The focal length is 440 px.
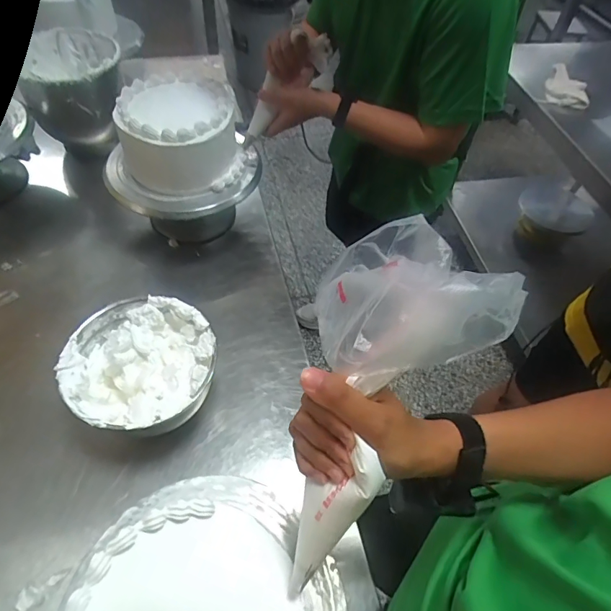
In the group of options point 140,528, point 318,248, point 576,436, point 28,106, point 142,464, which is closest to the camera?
point 576,436

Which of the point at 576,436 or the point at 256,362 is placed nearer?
the point at 576,436

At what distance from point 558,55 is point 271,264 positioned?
52.90 inches

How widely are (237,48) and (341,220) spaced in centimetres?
143.2

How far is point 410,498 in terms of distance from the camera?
365 millimetres

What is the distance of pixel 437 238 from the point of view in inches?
11.66

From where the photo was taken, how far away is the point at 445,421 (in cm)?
35.4

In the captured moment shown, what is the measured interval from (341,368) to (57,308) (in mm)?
723

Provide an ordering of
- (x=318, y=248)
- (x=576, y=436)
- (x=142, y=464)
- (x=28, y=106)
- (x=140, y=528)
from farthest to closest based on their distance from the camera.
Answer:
(x=318, y=248) > (x=28, y=106) > (x=142, y=464) > (x=140, y=528) > (x=576, y=436)

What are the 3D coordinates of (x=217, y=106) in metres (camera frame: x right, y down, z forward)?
(-0.145, -0.326, 0.717)

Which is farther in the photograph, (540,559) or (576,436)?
(576,436)

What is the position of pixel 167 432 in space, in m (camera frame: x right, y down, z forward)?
(-0.210, 0.193, 0.664)

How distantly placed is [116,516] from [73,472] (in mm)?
91

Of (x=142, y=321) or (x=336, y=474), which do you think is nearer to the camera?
(x=336, y=474)

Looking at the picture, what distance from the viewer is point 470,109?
730 mm

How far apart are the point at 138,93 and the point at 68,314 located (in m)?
0.405

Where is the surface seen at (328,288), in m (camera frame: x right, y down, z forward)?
(0.015, -0.011, 0.287)

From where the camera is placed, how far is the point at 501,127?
2396mm

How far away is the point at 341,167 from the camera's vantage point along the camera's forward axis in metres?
1.044

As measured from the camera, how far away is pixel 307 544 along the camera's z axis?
13.31 inches

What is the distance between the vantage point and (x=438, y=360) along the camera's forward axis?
0.801 ft

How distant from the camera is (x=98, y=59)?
95.9 cm

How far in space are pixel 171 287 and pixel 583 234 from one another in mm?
1567
